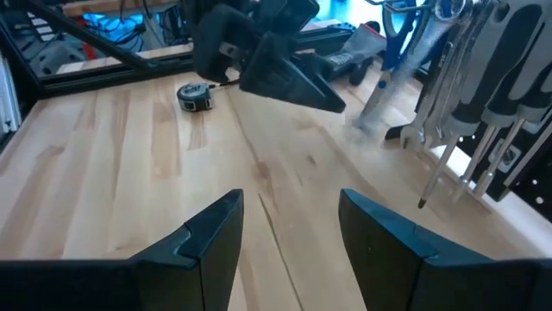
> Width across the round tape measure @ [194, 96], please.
The round tape measure @ [194, 96] has a width of 5.5 centimetres.
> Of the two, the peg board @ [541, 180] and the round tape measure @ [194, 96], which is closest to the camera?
Between the peg board @ [541, 180] and the round tape measure @ [194, 96], the one that comes first in depth is the peg board.
